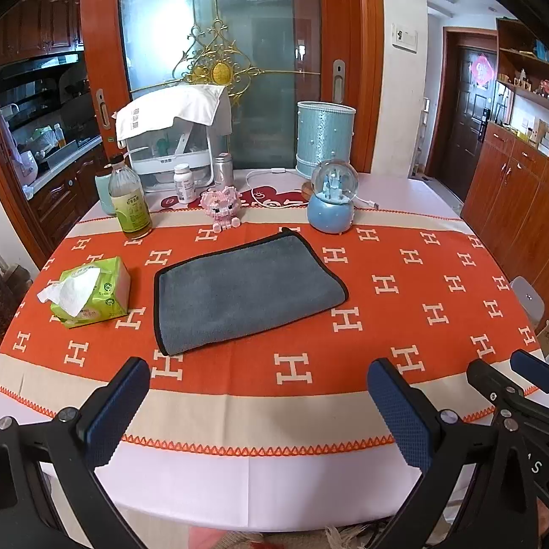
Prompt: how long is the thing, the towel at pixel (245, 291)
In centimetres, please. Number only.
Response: 29.3

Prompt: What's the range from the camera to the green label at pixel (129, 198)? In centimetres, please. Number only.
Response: 47.1

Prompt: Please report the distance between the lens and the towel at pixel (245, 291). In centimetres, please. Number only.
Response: 40.5

